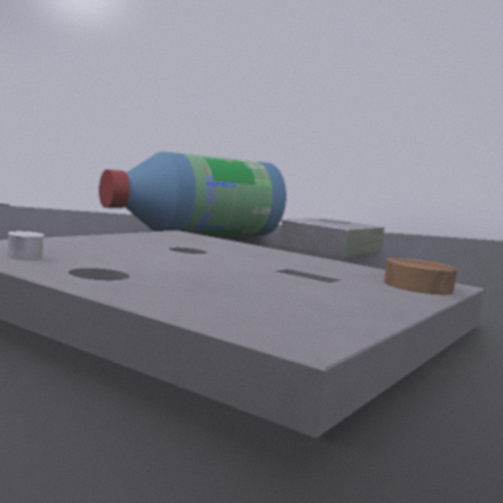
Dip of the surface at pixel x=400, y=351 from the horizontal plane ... 90°
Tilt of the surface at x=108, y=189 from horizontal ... 90°
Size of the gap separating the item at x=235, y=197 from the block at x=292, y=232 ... 1.2 centimeters
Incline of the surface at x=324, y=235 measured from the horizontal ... 90°
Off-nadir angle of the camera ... 82°
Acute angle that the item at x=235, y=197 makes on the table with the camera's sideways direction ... 36°
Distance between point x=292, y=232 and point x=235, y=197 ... 5.4 centimeters
